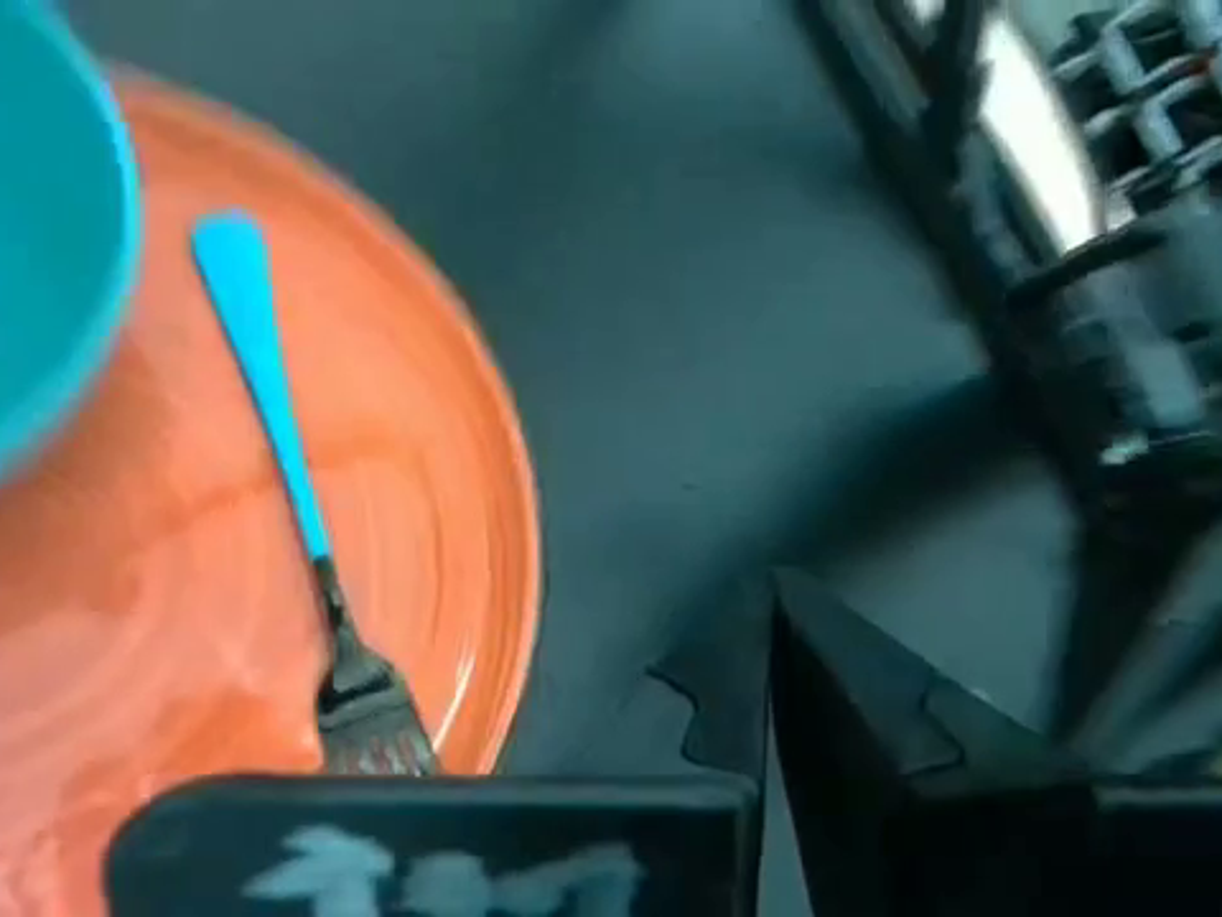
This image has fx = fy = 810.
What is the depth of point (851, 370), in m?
0.372
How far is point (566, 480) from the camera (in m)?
0.293
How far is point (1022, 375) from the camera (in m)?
0.418
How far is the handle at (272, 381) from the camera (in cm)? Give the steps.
True size ~ 11.2 cm
Endpoints: (217, 216), (330, 554)
Size in the image = sqrt((330 - 217)**2 + (554 - 216)**2) = 356 px
Depth = focal length * true size / size in the image = 810 * 11.2 / 356 = 25.5 cm
